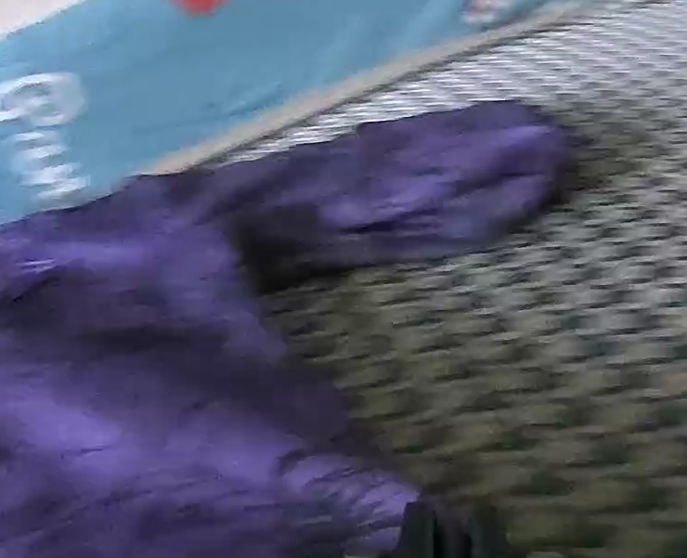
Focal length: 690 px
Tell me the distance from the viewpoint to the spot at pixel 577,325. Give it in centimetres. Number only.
25.9
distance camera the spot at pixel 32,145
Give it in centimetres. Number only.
54.0
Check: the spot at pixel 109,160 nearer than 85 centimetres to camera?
Yes
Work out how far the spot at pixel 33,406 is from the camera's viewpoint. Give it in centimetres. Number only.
30.5
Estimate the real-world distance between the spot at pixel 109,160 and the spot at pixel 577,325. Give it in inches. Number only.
17.0
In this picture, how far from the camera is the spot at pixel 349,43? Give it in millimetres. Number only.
585
